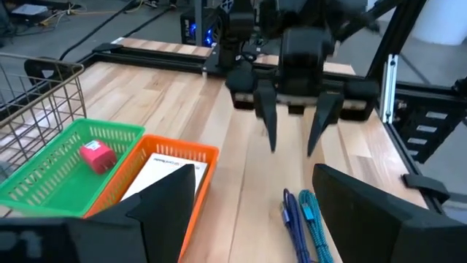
In the pointing direction, the distance still to close between the jaws and the green plastic basket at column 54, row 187 is 18.1 cm.
The separation between the fingertips and the small red block measures 31.4 cm.
The TCP must translate sideways to align with the green plastic basket, by 26.1 cm left.
To aim directly at the green plastic basket, the end effector must shift, in its own camera frame, down.
